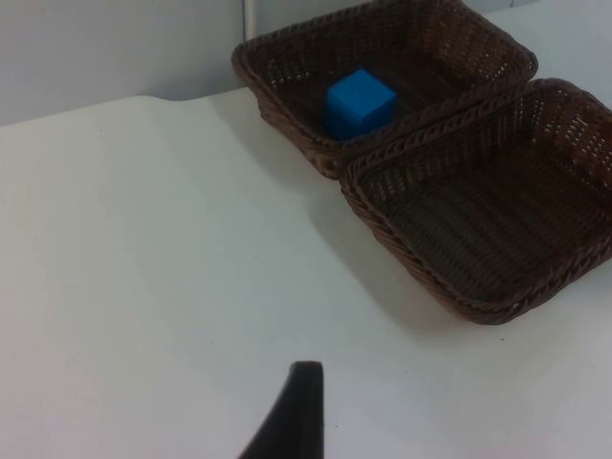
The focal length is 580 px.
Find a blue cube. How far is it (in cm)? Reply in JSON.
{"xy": [360, 104], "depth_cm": 57.0}
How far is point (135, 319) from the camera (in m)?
0.48
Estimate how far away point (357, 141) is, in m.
0.53
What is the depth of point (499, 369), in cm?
47.2
